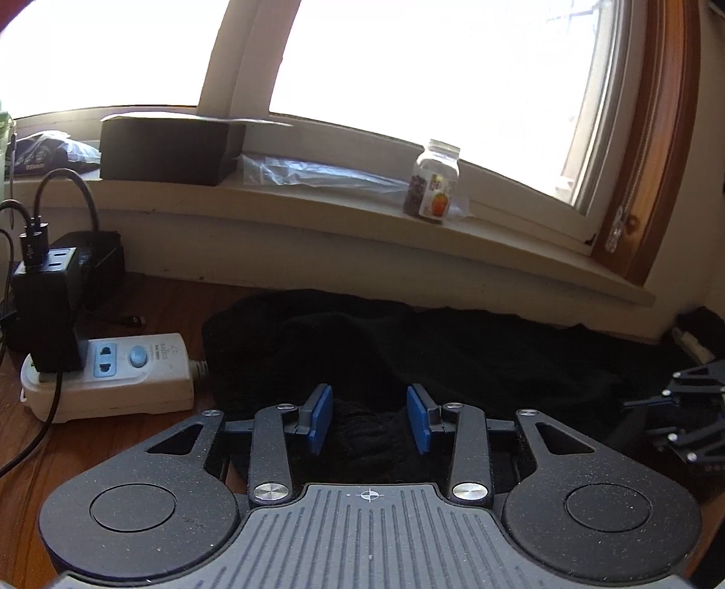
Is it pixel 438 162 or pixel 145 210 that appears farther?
pixel 438 162

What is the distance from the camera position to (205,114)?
33.3cm

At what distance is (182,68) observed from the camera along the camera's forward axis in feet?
1.045

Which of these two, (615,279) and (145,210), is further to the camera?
(615,279)

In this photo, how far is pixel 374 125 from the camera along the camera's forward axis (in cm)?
40.6

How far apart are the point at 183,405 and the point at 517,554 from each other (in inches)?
8.05

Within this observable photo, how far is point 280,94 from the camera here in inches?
13.96

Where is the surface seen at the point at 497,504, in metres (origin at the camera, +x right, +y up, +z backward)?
(0.027, -0.042, -0.060)

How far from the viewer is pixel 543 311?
48.7cm

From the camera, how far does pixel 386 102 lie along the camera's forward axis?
39.4cm

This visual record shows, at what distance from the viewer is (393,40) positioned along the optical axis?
352mm

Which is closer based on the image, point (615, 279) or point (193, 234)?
point (193, 234)

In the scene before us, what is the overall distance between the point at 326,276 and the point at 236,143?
174mm

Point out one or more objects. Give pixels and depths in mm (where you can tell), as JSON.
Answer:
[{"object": "white power strip", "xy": [127, 376], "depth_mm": 160}, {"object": "black box", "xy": [168, 150], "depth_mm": 230}, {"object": "wooden table", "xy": [113, 444], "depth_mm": 145}, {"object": "small jar", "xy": [435, 184], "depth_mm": 321}, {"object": "black knit garment", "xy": [453, 354], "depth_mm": 283}, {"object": "black adapter", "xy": [45, 308]}]

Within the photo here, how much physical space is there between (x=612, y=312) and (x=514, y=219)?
29.2 cm

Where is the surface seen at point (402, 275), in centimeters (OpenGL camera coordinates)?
(3.4, 3.8, -37.8)

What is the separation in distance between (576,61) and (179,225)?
687 millimetres

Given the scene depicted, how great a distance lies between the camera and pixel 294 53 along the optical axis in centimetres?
33.3
